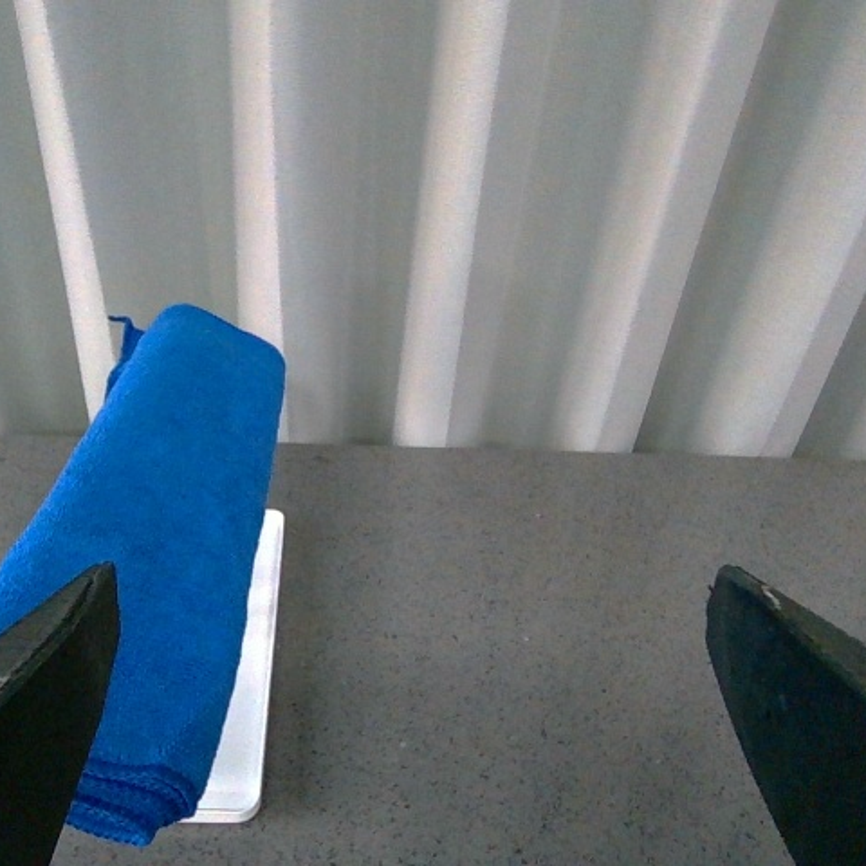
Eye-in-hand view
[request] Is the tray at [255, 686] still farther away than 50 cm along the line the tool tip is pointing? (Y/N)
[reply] N
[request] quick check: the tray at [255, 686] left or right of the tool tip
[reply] From what I can see, left.
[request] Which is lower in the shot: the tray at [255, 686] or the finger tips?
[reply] In the shot, the tray at [255, 686] appears lower than the finger tips.
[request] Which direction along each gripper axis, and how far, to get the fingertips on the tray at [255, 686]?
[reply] It's 6.0 cm to the left, 27.5 cm down and 22.6 cm forward in the gripper's frame.
